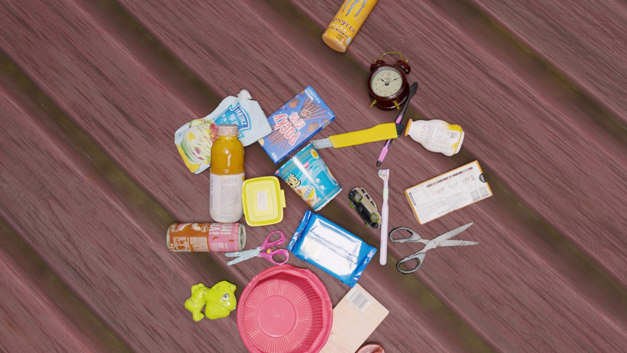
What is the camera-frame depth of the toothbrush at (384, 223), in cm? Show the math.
Edge pixels: (383, 169), (383, 265)
True size parallel to the image plane: about 18.9 cm
Size in the image = 265 - 169 = 96 px
Focal length: about 450 px
Depth = focal length * true size / size in the image = 450 * 18.9 / 96 = 88.6 cm
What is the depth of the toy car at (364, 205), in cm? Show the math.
Edge pixels: (351, 190), (380, 227)
True size parallel to the image plane: about 9.2 cm
Size in the image = sqrt((380 - 351)^2 + (227 - 190)^2) = 47 px
Depth = focal length * true size / size in the image = 450 * 9.2 / 47 = 88.1 cm
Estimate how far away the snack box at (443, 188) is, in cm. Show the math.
Edge pixels: (410, 207), (484, 176)
True size parallel to the image plane: about 15.7 cm
Size in the image = sqrt((484 - 410)^2 + (207 - 176)^2) = 80 px
Depth = focal length * true size / size in the image = 450 * 15.7 / 80 = 88.3 cm
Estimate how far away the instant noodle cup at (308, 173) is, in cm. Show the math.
Edge pixels: (291, 157), (328, 202)
True size parallel to the image plane: about 11.5 cm
Size in the image = sqrt((328 - 291)^2 + (202 - 157)^2) = 58 px
Depth = focal length * true size / size in the image = 450 * 11.5 / 58 = 89.2 cm
